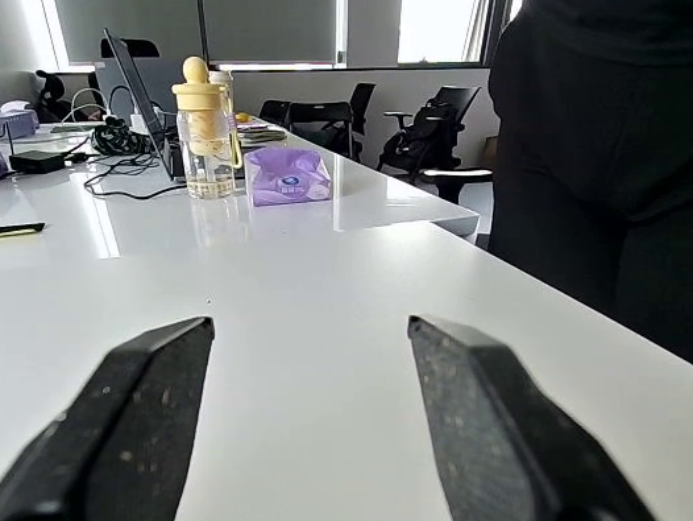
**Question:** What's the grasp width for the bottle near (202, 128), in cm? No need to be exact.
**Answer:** A grasp on the bottle near (202, 128) requires a jaw opening of about 8 centimeters.

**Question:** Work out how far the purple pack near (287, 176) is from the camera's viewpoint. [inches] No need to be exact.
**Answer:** The camera is separated from the purple pack near (287, 176) by 23 inches.

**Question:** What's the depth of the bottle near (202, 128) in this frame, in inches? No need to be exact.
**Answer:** The camera is separated from the bottle near (202, 128) by 23 inches.

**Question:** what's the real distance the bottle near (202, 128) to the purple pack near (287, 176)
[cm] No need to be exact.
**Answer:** The real-world distance between the bottle near (202, 128) and the purple pack near (287, 176) is approximately 14 centimeters.

